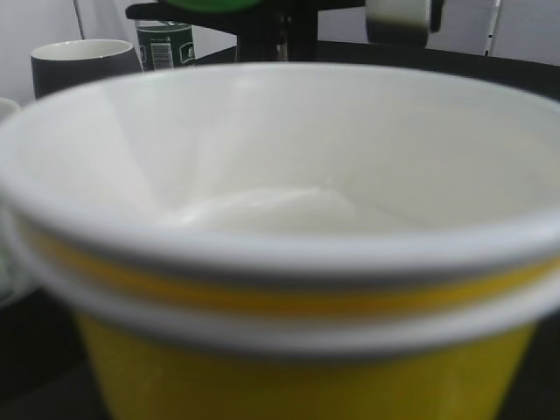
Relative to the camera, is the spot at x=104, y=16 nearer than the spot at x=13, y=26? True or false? false
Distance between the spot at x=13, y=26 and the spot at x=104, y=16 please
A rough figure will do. Best guess: 103 mm.
